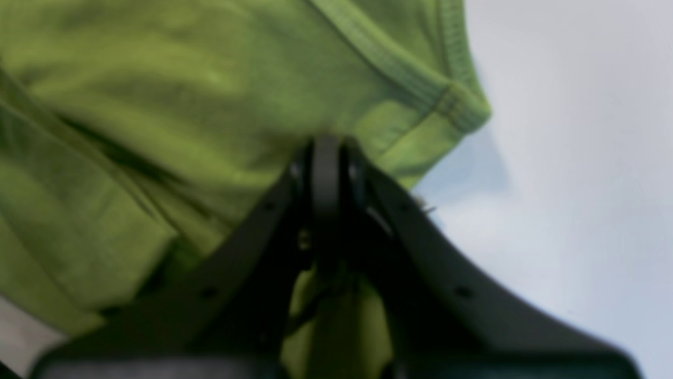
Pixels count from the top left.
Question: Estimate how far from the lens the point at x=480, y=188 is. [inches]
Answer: It's about 4.6 in away.

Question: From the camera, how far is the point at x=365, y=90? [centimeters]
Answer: Estimated at 11.1 cm.

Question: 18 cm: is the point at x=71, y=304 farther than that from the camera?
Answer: Nope

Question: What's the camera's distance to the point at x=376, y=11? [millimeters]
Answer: Close to 110 mm.

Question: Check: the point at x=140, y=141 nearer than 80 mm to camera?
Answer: Nope

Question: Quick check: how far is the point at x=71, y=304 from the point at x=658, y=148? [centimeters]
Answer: About 22.5 cm.

